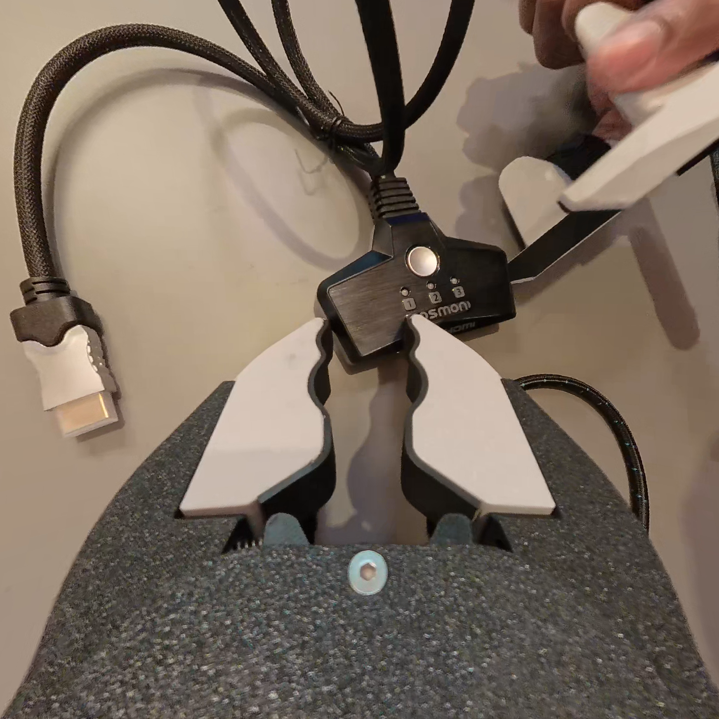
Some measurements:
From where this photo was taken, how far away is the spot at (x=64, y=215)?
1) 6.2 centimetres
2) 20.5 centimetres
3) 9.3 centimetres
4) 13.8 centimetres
4)
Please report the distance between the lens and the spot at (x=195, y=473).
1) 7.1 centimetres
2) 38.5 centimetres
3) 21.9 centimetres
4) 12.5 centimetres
1)
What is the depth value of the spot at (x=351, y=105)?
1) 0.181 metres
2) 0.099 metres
1)
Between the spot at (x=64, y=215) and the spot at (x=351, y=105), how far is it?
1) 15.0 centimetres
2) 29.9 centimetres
1)
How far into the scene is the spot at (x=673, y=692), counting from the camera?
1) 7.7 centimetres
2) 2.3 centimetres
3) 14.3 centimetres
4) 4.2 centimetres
4)
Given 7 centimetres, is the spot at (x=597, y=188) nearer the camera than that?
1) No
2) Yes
1)
